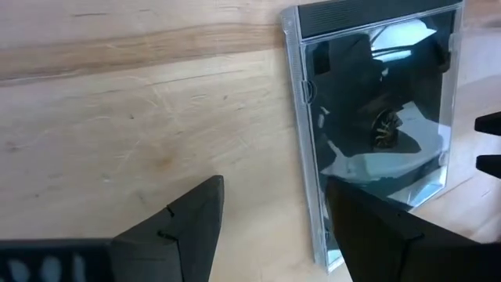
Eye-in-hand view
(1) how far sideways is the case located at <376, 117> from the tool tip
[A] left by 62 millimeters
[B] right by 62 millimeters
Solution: [B]
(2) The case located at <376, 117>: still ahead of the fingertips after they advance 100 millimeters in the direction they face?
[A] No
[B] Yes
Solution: [A]
